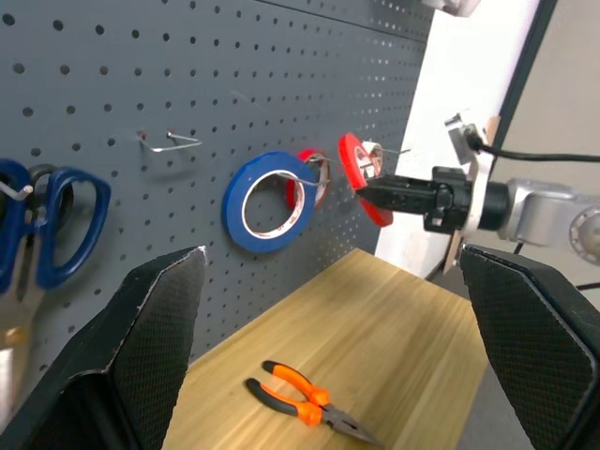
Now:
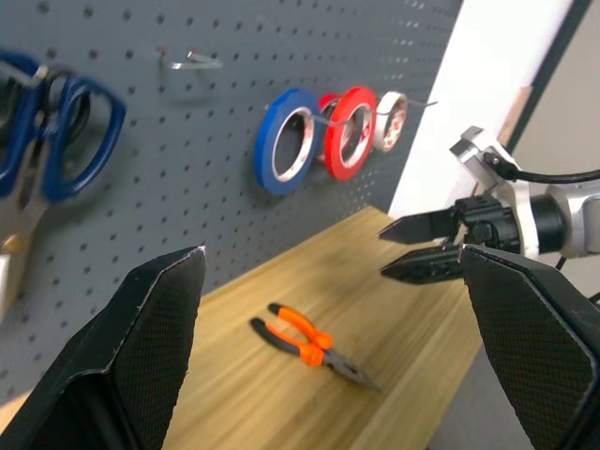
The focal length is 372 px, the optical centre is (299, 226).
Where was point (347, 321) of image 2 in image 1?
[343, 372]
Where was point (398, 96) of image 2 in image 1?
[374, 145]
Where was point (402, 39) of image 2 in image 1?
[372, 93]
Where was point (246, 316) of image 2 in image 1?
[240, 377]
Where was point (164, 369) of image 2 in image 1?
on the gripper
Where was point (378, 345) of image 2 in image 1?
[376, 395]
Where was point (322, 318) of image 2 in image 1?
[317, 372]
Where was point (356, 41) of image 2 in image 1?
[328, 100]
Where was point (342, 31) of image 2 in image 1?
[314, 93]
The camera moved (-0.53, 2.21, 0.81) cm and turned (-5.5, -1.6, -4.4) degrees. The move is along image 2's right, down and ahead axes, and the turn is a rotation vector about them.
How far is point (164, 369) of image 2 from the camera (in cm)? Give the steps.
In image 1: it moves with the camera, so can't triangulate
Depth by eye: about 7.4 cm
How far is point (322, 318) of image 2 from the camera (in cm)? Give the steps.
In image 1: (317, 372)
Lens distortion: small
With the camera's turn undone = (317, 372) rotated by (5.5, 1.6, 4.4) degrees = (317, 334)
Disparity in y = 334 - 318 = 16 px
Pixels from centre = 334 - 226 = 108 px
Depth = (focal length * move down - pixels from centre * move ahead) / disparity = (372 * 2.21 - 108 * 0.81) / 16 = (822.12 - 87.48) / 16 = 734.64 / 16 = 45.9 cm
